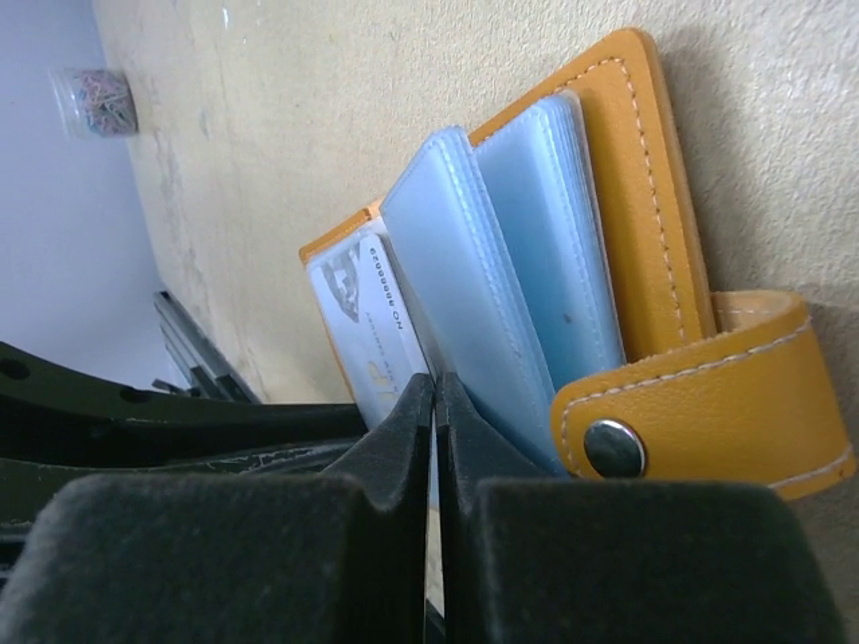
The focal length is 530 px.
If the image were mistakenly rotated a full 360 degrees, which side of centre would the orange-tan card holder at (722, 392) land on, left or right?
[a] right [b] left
[a] right
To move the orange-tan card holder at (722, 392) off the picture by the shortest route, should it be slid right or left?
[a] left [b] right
[b] right
